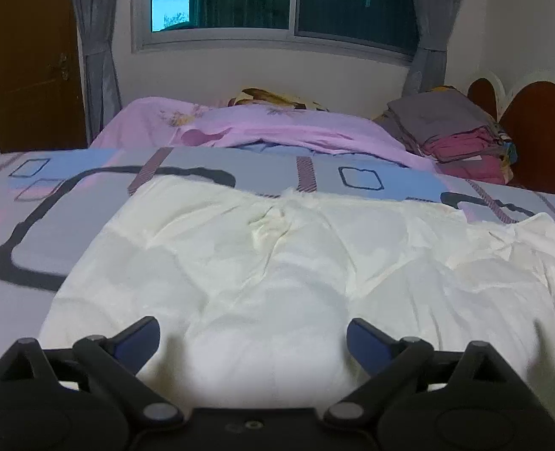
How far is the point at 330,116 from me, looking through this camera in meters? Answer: 0.79
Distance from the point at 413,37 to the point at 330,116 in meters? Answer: 1.37
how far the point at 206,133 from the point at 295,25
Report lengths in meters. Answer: 1.35
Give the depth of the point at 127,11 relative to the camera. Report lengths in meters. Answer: 1.34
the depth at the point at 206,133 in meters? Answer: 0.61
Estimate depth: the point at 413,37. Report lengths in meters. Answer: 1.56
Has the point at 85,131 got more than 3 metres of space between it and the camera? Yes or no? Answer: No
